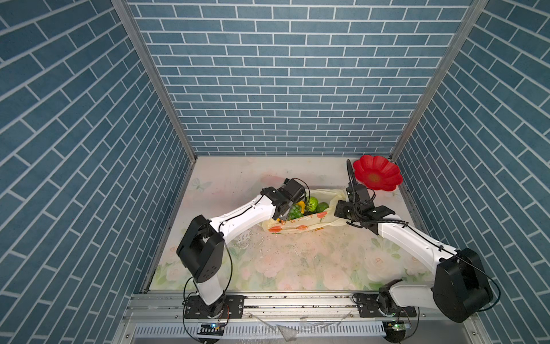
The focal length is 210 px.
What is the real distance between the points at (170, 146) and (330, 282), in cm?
96.0
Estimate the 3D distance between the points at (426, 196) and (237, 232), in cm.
92.4
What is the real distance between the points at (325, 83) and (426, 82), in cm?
45.2
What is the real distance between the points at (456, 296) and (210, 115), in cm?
110.1
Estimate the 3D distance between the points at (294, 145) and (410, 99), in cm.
61.4
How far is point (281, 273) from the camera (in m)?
0.827
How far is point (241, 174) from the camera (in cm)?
115.0
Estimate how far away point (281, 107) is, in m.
1.025
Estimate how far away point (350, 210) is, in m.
0.738
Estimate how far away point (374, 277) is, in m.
0.824
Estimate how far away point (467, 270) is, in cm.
45.9
